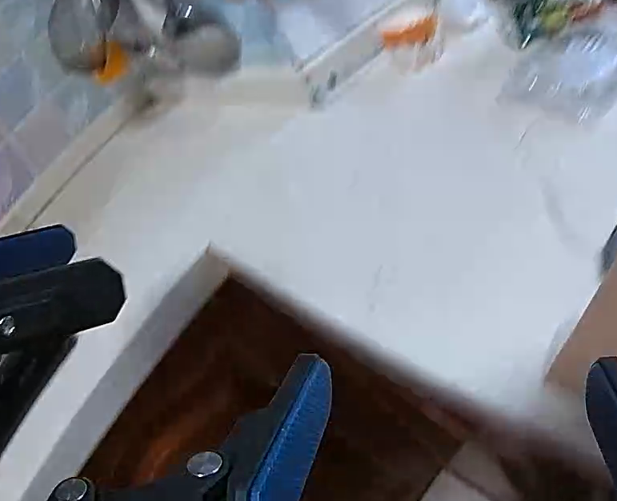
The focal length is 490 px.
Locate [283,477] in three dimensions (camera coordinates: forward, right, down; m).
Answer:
(0.088, -0.007, 0.043)

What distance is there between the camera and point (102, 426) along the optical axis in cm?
39.0

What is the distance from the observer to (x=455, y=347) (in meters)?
0.25

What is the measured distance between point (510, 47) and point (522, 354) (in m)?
0.33

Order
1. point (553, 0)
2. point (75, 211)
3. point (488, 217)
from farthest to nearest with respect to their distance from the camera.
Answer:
point (75, 211) → point (553, 0) → point (488, 217)

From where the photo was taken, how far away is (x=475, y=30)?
47.4 centimetres

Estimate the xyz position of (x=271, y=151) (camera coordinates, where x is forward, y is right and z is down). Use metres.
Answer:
(0.478, -0.038, -0.095)

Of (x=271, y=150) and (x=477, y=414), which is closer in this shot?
(x=477, y=414)

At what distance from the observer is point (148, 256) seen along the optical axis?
467 mm

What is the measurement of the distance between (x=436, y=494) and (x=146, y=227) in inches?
29.94

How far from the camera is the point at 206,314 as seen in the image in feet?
1.44

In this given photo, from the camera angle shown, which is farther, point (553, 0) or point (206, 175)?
point (206, 175)

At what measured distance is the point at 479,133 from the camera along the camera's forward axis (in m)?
0.35

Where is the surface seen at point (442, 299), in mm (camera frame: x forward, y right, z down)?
(272, 75, 28)

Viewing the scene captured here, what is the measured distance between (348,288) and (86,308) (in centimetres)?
16.2

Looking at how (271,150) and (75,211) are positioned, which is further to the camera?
(75,211)

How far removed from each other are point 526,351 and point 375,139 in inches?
9.41

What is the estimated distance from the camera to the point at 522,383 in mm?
216

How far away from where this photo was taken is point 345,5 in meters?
0.50

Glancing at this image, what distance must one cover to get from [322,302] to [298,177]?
14.4cm

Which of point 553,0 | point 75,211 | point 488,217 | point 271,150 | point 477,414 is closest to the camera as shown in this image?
point 477,414

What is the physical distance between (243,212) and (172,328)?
118mm

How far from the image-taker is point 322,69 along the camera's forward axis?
1.619 feet
